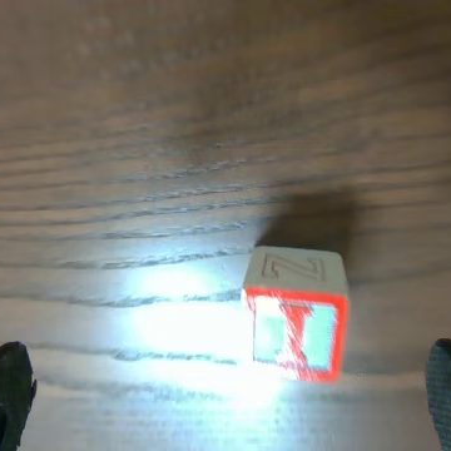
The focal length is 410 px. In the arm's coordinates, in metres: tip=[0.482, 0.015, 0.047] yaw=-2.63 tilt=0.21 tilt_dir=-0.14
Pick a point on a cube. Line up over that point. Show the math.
Cube: at (295, 293)
Spot straight below the gripper: (236, 322)
Error right in the image ~ 0.016 m
Error up in the image ~ 0.010 m
Image right, in the arm's axes = (cos(yaw), sin(yaw)) = (cos(-2.63), sin(-2.63)) = (-0.872, -0.490)
Image up, in the arm's axes = (-sin(yaw), cos(yaw)) = (0.490, -0.872)
Move = error right * image right + error up * image up = 0.016 * (-0.872, -0.490) + 0.010 * (0.490, -0.872) = (-0.009, -0.017) m
Goal = tip + move = (0.482, 0.015) + (-0.009, -0.017) = (0.473, -0.002) m
Distance to move = sqrt((-0.009)**2 + (-0.017)**2) = 0.019 m
Lined up to begin with (within 0.02 m)? 0.019 < 0.02, so yes
